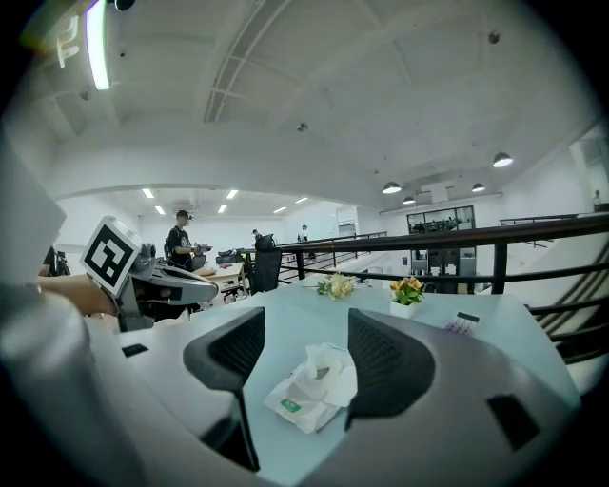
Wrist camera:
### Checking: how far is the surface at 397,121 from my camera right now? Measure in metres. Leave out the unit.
2.26

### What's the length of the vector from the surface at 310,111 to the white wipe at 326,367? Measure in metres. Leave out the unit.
3.39

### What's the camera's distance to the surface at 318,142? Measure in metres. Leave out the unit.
3.03

